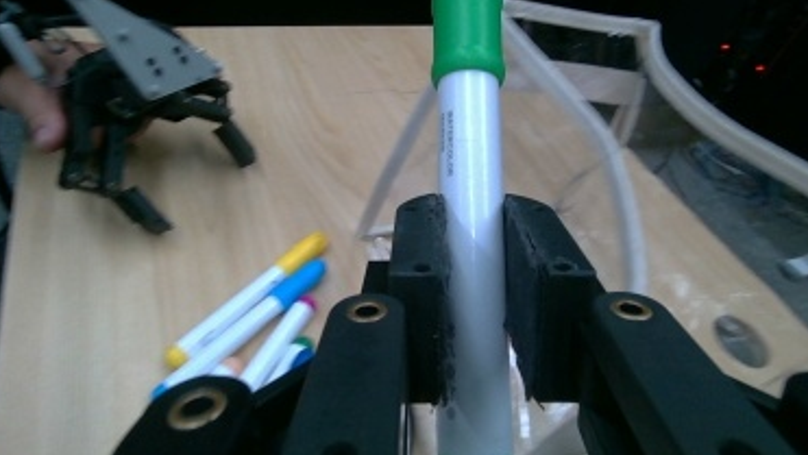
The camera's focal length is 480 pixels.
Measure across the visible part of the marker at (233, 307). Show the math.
True size: about 13.3 cm
Endpoints: (166, 362), (324, 235)
Size in pixels = sqrt((324 - 166)^2 + (362 - 235)^2) = 203 px
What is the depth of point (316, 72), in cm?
54.6
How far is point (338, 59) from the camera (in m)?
0.575
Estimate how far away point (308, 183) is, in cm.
42.1
